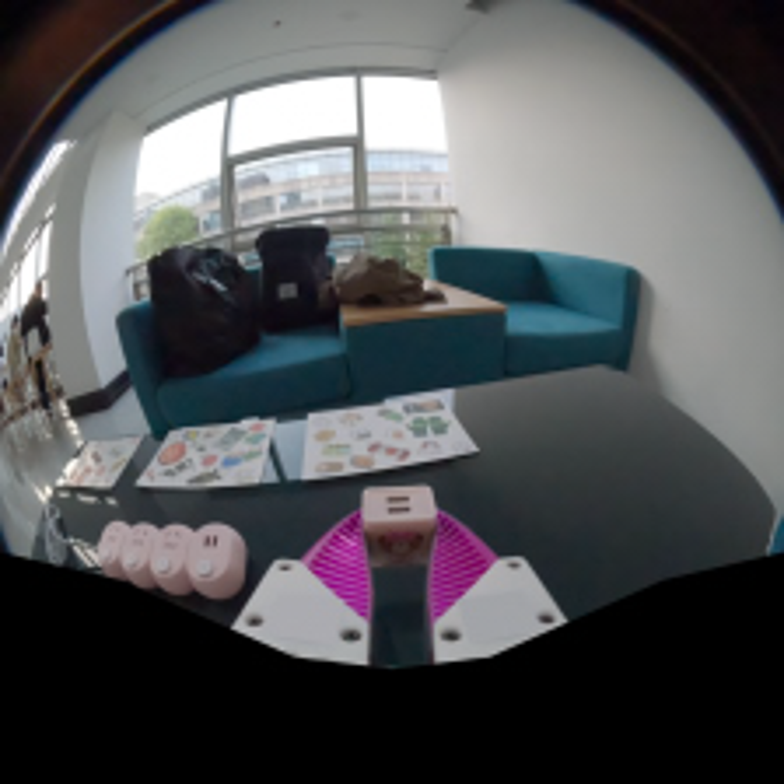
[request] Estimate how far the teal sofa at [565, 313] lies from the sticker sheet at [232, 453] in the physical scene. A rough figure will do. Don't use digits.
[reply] One hundred thirty-three centimetres.
